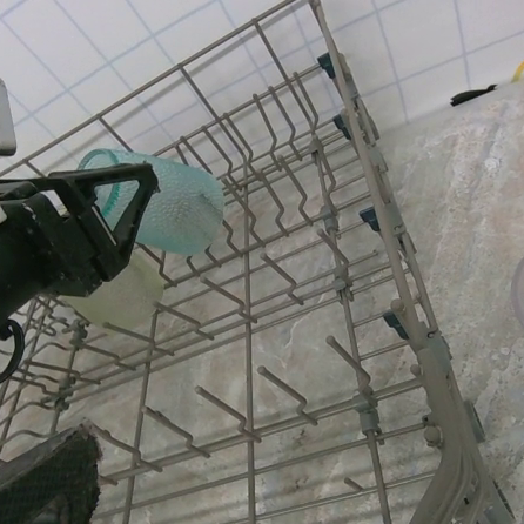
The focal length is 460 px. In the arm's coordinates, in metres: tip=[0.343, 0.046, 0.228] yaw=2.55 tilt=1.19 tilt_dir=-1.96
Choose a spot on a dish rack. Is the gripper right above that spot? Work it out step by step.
Dish rack: at (284, 420)
Where the gripper would land: (417, 521)
Error right in the image ≈ -0.132 m
Error up in the image ≈ 0.110 m
Image right, in the arm's axes = (cos(yaw), sin(yaw)) = (cos(2.55), sin(2.55)) = (-0.830, 0.558)
Image up, in the arm's axes = (-sin(yaw), cos(yaw)) = (-0.558, -0.830)
Move = error right * image right + error up * image up = -0.132 * (-0.830, 0.558) + 0.110 * (-0.558, -0.830) = (0.048, -0.165) m
Target = tip + move = (0.343, 0.046) + (0.048, -0.165) = (0.391, -0.119) m
Distance to move = sqrt(0.048^2 + (-0.165)^2) = 0.172 m
Lined up (within 0.02 m)? 0.172 >= 0.02, so no
